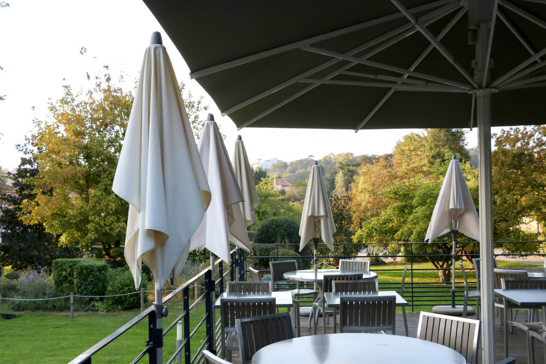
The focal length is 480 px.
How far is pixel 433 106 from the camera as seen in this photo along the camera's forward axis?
15.1 ft

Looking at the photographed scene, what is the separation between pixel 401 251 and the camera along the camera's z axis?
1638 centimetres

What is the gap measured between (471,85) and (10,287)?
50.0 ft

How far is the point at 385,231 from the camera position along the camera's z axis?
48.5 feet

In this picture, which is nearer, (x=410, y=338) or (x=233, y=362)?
(x=410, y=338)

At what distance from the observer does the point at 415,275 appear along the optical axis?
1992 cm

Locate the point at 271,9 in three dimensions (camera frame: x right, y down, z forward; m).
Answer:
(-0.01, -0.94, 2.60)

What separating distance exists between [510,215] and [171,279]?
1259 centimetres

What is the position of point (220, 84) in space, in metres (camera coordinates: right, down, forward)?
(-0.37, -0.70, 3.42)

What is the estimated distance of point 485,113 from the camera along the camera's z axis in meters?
3.32

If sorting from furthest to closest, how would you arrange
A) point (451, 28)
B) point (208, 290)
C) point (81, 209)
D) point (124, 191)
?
point (81, 209) > point (208, 290) > point (451, 28) > point (124, 191)

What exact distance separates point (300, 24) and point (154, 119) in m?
1.15

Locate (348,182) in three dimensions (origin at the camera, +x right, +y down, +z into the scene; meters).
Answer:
(5.12, 0.00, 32.25)

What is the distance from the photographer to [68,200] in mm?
16844

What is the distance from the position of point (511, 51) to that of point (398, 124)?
56.8 inches

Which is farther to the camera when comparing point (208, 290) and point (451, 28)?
point (208, 290)

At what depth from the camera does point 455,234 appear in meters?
6.72

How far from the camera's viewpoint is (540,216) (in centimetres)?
1283

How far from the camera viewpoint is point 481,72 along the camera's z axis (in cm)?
319

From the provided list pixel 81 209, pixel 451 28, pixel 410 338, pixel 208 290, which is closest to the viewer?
pixel 410 338

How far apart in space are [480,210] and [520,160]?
1075cm

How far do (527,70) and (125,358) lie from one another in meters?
8.58

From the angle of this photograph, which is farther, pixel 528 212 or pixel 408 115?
pixel 528 212
